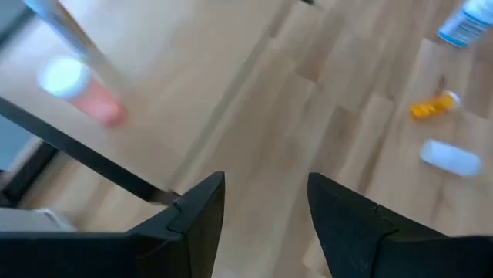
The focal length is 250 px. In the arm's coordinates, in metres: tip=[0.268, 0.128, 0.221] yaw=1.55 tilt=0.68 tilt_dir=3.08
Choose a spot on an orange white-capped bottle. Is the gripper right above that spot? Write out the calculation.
Orange white-capped bottle: pixel (67, 80)
Going straight down, the gripper lands at: (250, 212)
Offset right in the picture ≈ -0.120 m
Offset up in the picture ≈ 0.067 m
Picture right, in the arm's axes = (cos(yaw), sin(yaw)) = (cos(1.55), sin(1.55)) = (0.021, 1.000)
Picture up, in the arm's axes = (-sin(yaw), cos(yaw)) = (-1.000, 0.021)
Move = offset right × picture right + offset up × picture up = -0.120 × (0.021, 1.000) + 0.067 × (-1.000, 0.021) = (-0.070, -0.119) m
Goal = tip + move = (0.268, 0.128) + (-0.070, -0.119) = (0.198, 0.009) m
Length of the move = √((-0.070)² + (-0.119)²) = 0.138 m
Lined up (within 0.02 m)? 0.138 ≥ 0.02, so no
